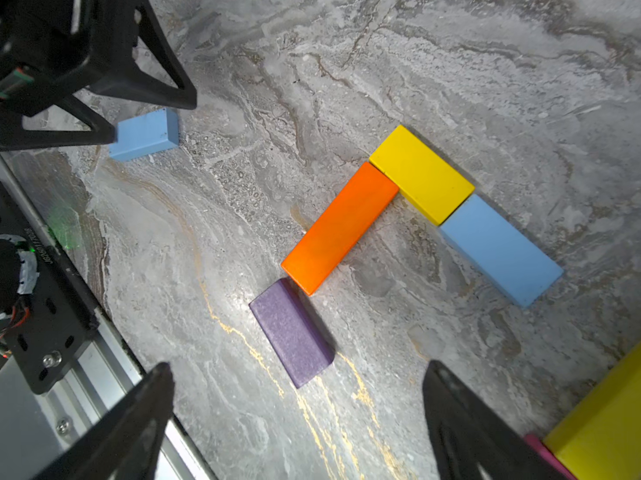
Ignoring sideways offset, the yellow block @ (432, 184) is ahead of the fingertips along the gripper's pointing direction by 112 mm.
For the fingers to line up with the purple block @ (306, 355), the hand should shift 3 mm right.
To be level with the purple block @ (306, 355), the gripper must still advance 69 mm.
